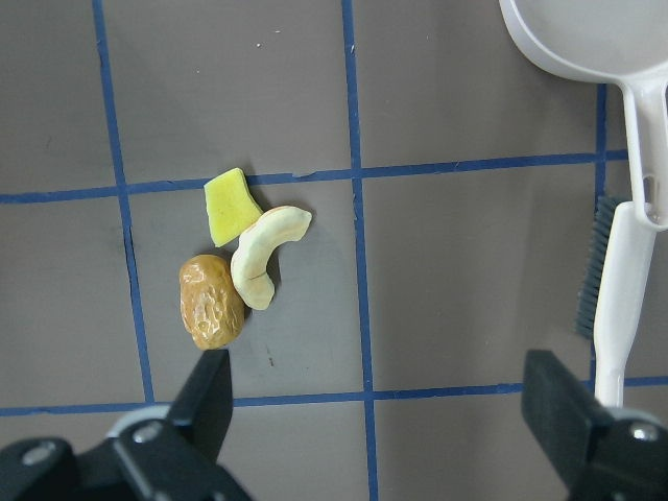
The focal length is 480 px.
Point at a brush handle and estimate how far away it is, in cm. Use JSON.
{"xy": [631, 239], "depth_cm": 43.2}
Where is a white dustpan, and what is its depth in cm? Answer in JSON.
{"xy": [592, 41], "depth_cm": 47.1}
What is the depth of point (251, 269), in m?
0.47
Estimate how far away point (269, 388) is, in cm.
50.8
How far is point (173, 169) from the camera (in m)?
0.50
